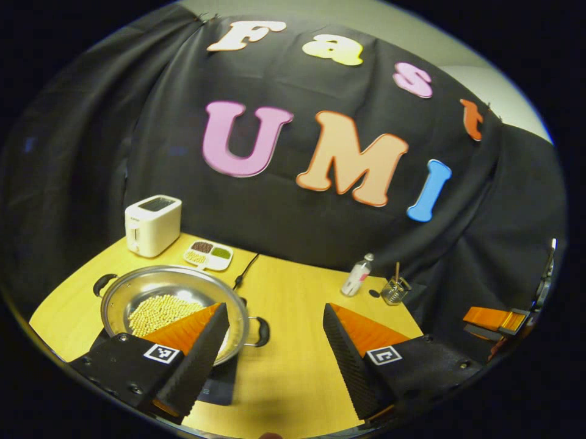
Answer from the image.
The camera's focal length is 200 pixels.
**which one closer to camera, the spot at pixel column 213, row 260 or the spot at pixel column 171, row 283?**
Going with the spot at pixel column 171, row 283.

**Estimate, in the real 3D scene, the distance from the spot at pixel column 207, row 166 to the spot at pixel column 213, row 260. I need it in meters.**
Roughly 0.376 m.

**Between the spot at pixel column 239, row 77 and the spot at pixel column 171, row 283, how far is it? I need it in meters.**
Around 0.763 m.

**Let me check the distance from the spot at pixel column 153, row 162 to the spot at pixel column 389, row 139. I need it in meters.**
About 0.890 m, straight-line.

